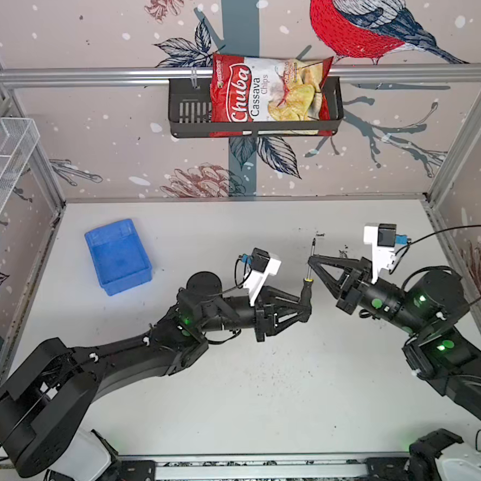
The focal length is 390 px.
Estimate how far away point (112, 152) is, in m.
1.144
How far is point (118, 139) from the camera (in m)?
1.113
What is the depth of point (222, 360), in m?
0.904
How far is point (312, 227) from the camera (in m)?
1.164
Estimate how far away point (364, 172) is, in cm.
121.6
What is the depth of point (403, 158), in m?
1.171
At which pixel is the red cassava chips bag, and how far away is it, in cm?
(243, 88), 88.7 cm
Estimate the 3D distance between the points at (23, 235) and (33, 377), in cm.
83.5
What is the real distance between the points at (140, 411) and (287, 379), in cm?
32.8
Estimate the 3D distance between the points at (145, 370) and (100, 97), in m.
0.744
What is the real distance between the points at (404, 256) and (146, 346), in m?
0.405
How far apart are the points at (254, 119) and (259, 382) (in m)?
0.591
